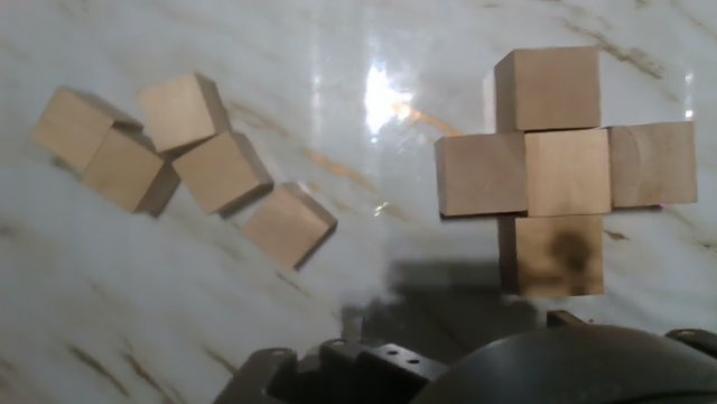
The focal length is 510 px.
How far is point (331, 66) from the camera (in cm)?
42.1
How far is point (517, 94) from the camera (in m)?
0.357
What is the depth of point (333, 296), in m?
0.434
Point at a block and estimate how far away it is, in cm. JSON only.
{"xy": [549, 76], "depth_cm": 35.6}
